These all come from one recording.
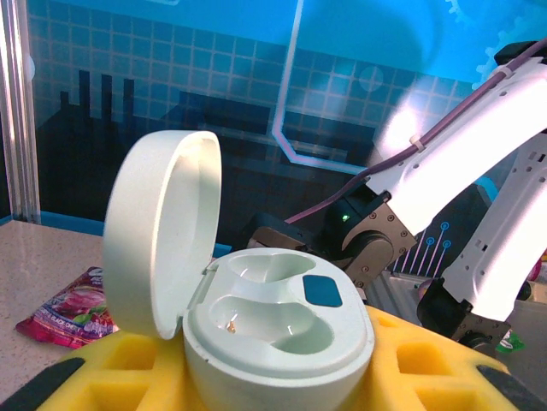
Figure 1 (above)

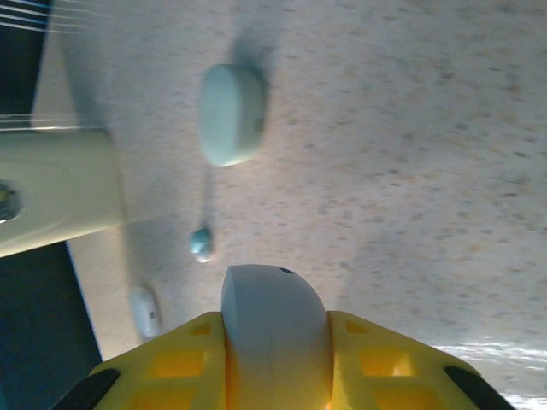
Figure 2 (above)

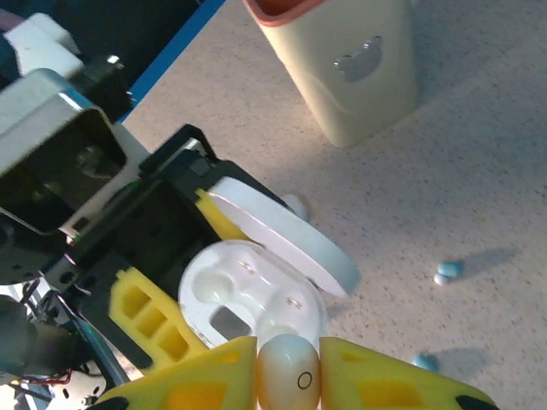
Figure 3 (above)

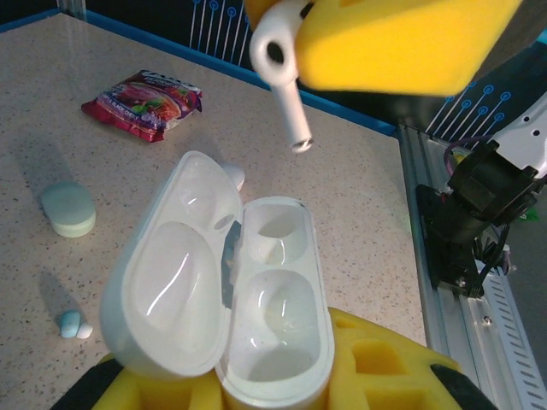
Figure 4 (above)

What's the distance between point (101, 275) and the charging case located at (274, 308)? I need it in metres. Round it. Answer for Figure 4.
0.29

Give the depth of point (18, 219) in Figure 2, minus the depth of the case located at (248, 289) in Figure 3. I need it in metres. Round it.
0.20

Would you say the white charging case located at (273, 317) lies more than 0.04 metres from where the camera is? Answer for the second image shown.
yes

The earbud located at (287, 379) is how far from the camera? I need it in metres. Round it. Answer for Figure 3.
0.08

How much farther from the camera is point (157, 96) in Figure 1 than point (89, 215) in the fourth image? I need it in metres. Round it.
0.31

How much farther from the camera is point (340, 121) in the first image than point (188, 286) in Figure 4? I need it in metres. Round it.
0.57

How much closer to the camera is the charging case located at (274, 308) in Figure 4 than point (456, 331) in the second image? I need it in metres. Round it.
0.08

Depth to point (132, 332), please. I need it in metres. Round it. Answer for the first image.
0.06

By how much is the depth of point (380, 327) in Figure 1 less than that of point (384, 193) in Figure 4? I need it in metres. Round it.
0.45

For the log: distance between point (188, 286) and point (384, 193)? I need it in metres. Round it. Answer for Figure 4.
0.50

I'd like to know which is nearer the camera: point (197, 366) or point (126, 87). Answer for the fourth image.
point (197, 366)

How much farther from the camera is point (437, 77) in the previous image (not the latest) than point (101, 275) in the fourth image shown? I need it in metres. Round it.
0.15

